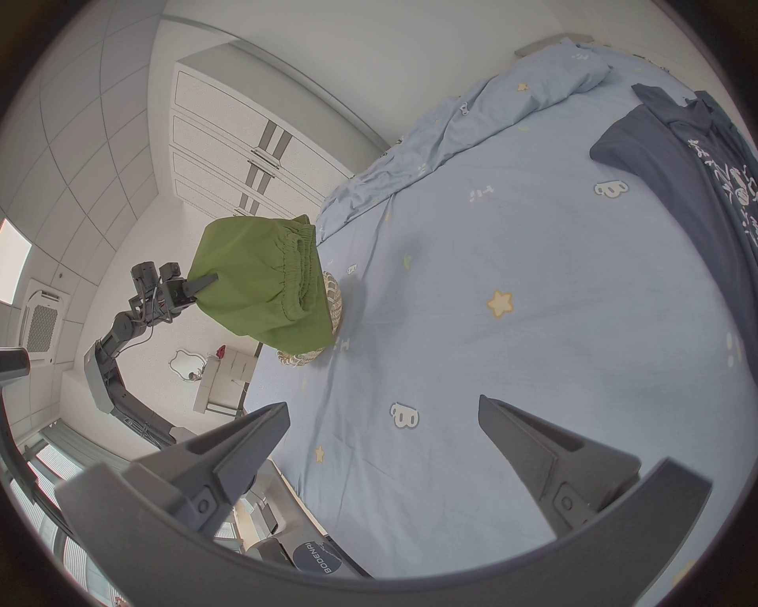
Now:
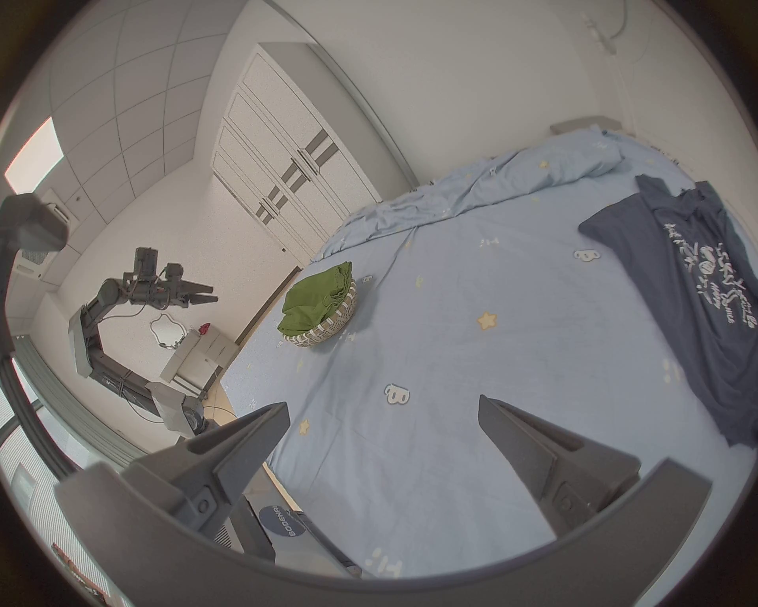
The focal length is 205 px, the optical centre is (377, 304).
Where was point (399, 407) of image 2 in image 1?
[409, 432]
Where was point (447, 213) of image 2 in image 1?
[423, 169]
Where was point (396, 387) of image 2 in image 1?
[403, 406]
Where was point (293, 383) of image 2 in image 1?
[302, 403]
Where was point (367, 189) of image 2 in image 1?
[336, 168]
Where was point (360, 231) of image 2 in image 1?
[336, 215]
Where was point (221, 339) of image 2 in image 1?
[240, 357]
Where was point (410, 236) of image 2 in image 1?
[389, 207]
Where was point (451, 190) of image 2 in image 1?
[422, 142]
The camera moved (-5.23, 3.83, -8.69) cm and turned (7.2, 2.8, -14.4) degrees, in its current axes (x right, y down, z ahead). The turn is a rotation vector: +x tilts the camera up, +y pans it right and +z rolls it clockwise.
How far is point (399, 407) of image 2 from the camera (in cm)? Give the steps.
In image 1: (409, 432)
Lens distortion: too large to triangulate
Estimated depth ≈ 31.3 cm
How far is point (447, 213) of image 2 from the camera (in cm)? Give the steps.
In image 1: (423, 169)
Lens distortion: too large to triangulate
Estimated depth ≈ 67.0 cm
